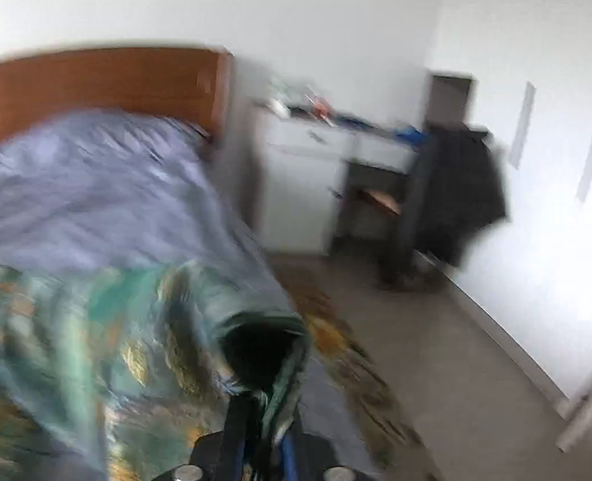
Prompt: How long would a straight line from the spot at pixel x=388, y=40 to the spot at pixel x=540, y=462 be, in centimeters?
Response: approx. 247.9 centimeters

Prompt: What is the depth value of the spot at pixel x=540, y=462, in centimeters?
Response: approx. 90.6 centimeters

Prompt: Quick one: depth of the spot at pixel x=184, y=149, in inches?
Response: approx. 52.4 inches

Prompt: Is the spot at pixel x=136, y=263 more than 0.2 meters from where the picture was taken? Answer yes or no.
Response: yes

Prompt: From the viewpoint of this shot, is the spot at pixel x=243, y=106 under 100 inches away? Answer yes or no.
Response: yes

